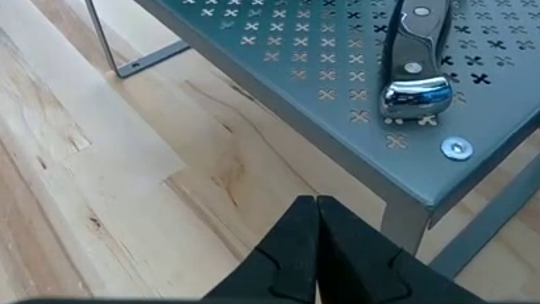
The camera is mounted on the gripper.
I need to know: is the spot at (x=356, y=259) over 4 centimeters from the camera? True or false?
true

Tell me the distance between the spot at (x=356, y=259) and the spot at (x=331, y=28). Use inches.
Straight line: 5.4 inches.

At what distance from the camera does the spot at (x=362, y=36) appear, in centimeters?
Depth: 17.9 centimeters.

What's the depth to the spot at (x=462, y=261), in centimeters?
25.4 centimeters from the camera.

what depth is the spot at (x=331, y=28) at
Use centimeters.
The depth is 18.5 centimeters.

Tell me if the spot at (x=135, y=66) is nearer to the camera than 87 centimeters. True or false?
true

